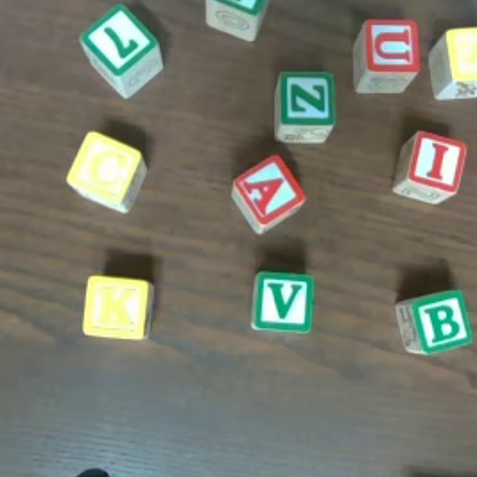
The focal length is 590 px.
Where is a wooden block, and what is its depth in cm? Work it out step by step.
Pixel: (429, 165)
Edges: (398, 160), (461, 176)
Size in pixels = √((461 - 398)² + (176 - 160)²) = 65 px
Physical size ≈ 3.6 cm
Distance from the camera = focal length × physical size / size in pixels = 590 × 3.6 / 65 = 32.7 cm
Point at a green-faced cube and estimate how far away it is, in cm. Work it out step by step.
Pixel: (307, 90)
Edges: (305, 72), (305, 142)
Size in pixels = 142 - 72 = 70 px
Physical size ≈ 3.7 cm
Distance from the camera = focal length × physical size / size in pixels = 590 × 3.7 / 70 = 31.2 cm
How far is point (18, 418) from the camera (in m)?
0.317
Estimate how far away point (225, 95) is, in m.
0.340
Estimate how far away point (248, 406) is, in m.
0.333
